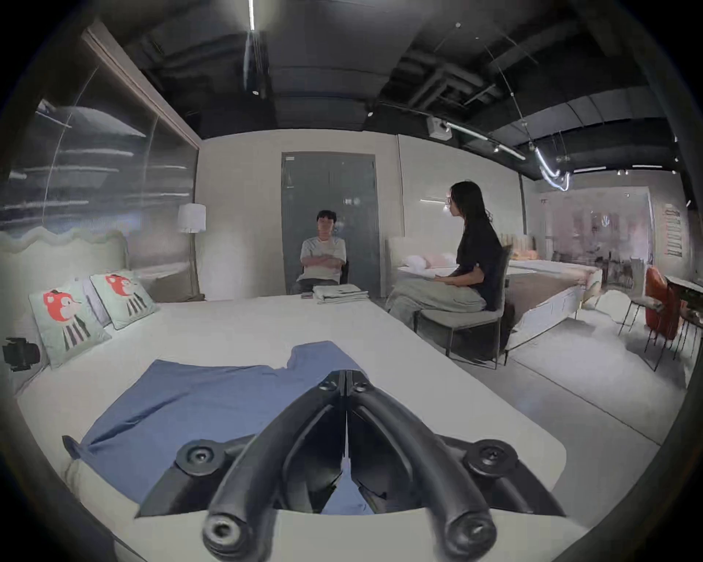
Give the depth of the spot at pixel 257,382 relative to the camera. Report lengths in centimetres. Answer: Close to 43.4 centimetres.
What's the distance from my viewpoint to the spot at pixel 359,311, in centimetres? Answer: Approximately 100.9 centimetres.
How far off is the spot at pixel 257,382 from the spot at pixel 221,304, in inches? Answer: Best guess: 38.5 inches.
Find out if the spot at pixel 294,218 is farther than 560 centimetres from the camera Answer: no
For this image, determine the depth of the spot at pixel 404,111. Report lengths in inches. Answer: Maybe 113.8 inches.
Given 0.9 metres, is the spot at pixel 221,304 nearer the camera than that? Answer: no
